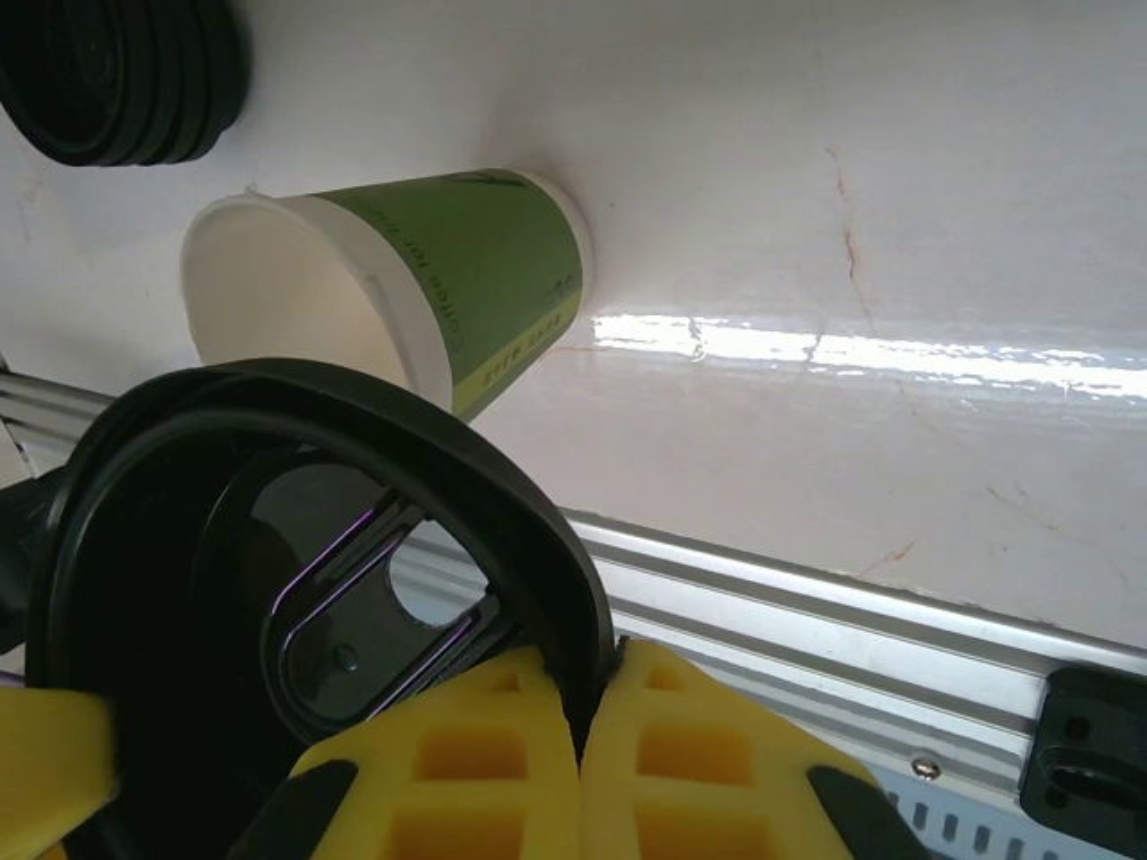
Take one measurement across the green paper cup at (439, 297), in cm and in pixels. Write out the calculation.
Real span ≈ 12.2 cm
Opposite edges: (189, 323), (587, 283)
Span in the image = sqrt((587 - 189)^2 + (323 - 283)^2) = 400 px
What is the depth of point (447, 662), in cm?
9.7
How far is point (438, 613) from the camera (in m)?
0.41
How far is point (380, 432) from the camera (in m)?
0.08
